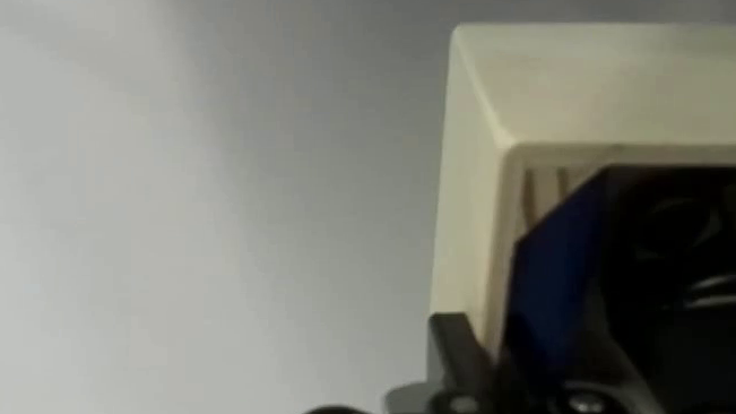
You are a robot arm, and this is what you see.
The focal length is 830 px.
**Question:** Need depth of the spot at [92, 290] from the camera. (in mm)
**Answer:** 289 mm

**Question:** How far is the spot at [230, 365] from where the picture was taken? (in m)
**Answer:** 0.299 m

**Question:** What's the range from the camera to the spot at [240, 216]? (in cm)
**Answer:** 28.4 cm

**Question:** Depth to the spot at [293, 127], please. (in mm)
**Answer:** 276 mm

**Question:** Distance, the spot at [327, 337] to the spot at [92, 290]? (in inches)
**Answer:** 3.4 in

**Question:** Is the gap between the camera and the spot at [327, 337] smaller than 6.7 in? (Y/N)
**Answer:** N

